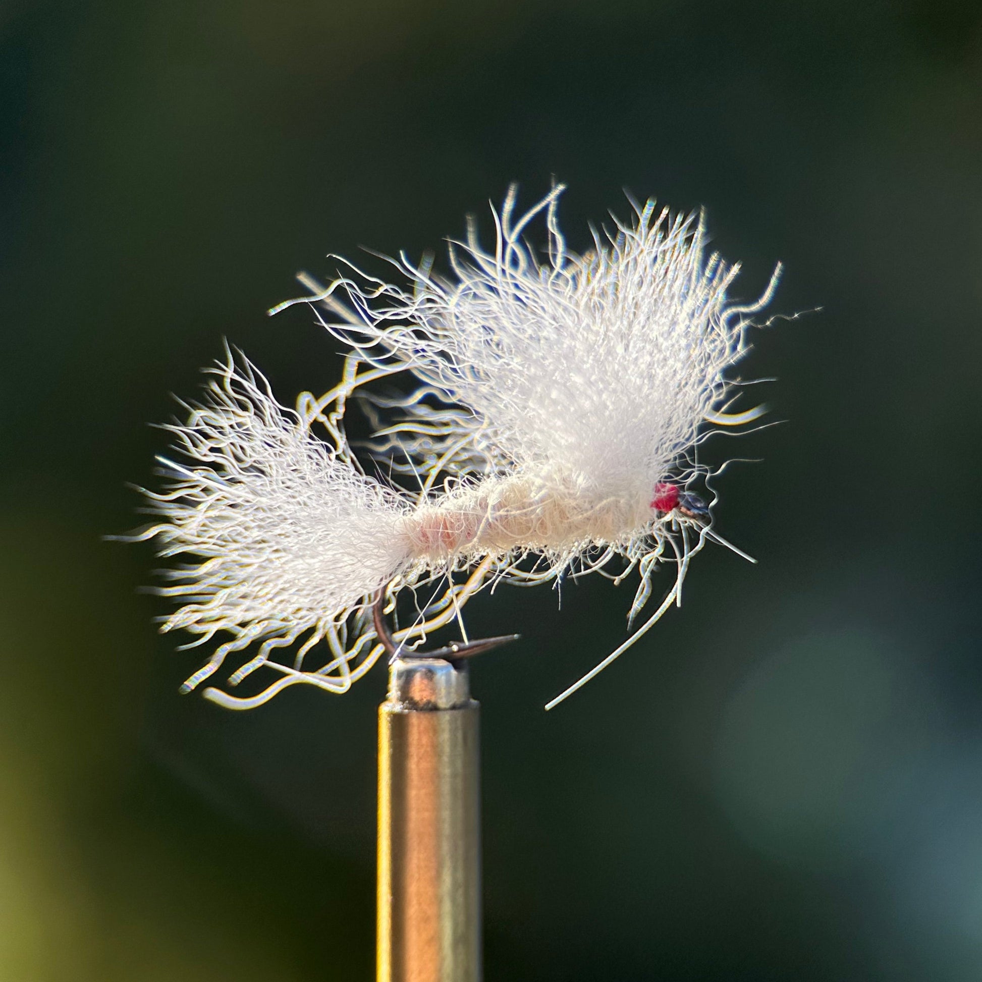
Tell me if the dry fly would slide into a 0.03 m opening without touching the sides.
Options: Yes | No
Answer:
Yes
What size is the dry fly along its longest edge?
Options: 0.02 m | 0.03 m
Answer:
0.02 m
Depth estimate for the dry fly, please. Roughly is fine.
Answer:
0.03 m
